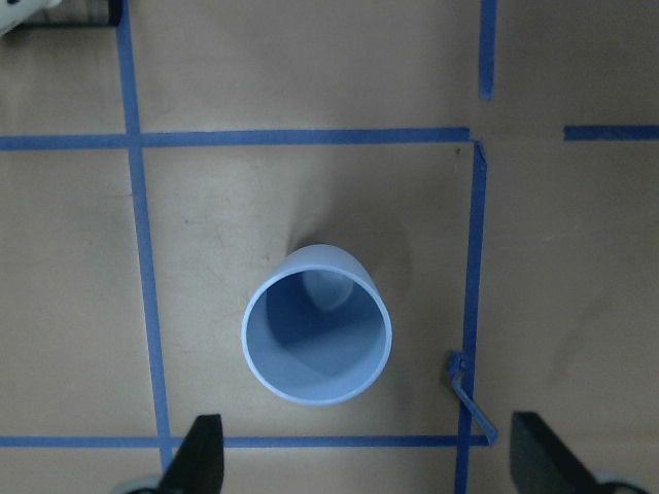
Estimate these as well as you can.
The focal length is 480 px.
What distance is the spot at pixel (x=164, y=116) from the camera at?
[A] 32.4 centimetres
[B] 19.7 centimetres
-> A
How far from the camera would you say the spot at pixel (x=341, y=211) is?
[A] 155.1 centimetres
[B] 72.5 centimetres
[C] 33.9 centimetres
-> C
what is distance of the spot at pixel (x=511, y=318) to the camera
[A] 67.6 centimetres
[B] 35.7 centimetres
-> B
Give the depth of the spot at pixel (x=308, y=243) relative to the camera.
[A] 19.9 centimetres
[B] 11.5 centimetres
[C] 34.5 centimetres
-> C
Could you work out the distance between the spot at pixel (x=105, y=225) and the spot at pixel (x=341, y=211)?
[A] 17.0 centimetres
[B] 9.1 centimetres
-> A
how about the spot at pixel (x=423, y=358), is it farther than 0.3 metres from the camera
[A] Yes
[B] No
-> A
